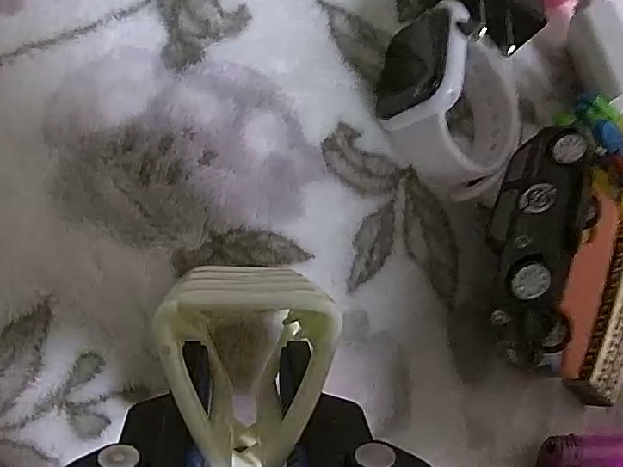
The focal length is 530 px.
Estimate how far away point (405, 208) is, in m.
0.156
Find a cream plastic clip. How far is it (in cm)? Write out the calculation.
Pixel: (270, 440)
Opposite edges: (153, 324), (314, 405)
Span in the image = √((314 - 153)² + (405 - 324)²) = 180 px
Physical span ≈ 3.2 cm
Depth = focal length · physical span / span in the image = 530 · 3.2 / 180 = 9.4 cm
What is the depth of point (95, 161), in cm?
13.4
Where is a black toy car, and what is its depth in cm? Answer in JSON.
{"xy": [542, 211], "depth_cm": 12.5}
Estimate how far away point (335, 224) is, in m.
0.149
